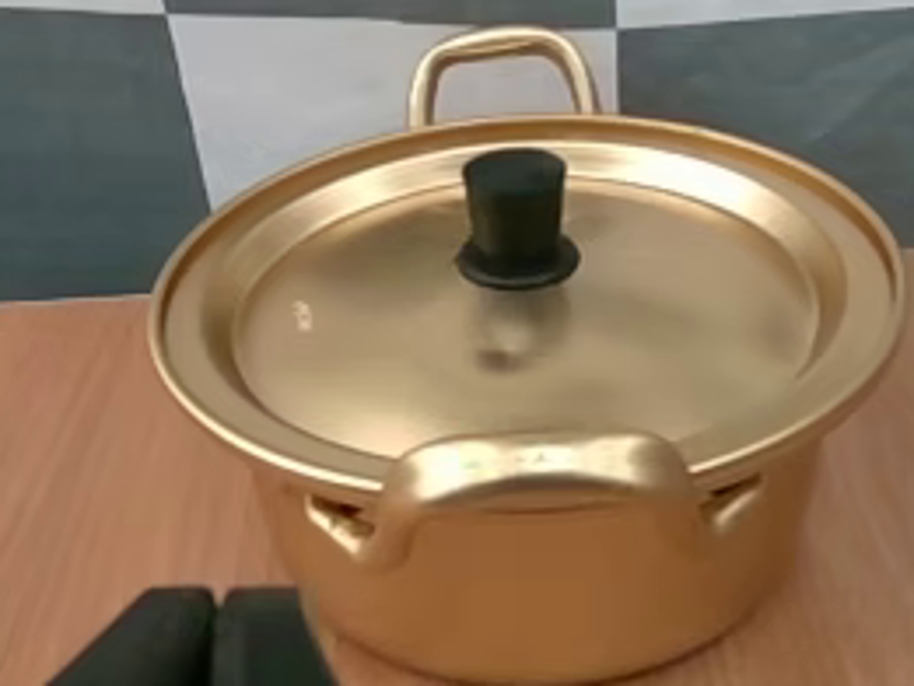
Input: width of the pot at (530,369) (millimeters)? Number only.
Output: 156
Input: Q: distance between the pot at (530,369) and the small black knob at (513,187) (millimeters)? Number only.
Output: 41
